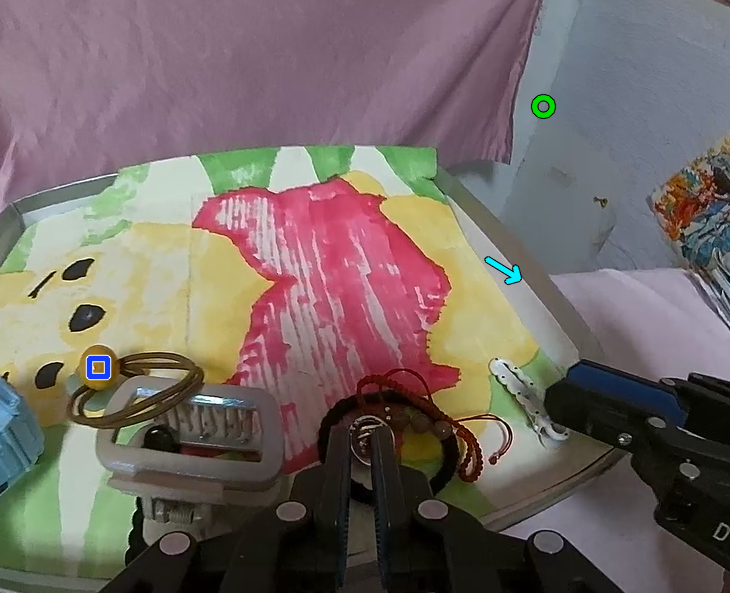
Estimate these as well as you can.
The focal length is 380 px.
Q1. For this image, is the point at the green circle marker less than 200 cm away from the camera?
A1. Yep.

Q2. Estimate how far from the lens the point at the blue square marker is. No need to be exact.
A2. Roughly 12 cm.

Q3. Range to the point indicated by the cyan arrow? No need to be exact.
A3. Roughly 21 cm.

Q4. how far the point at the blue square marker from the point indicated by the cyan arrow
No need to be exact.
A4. Roughly 22 cm.

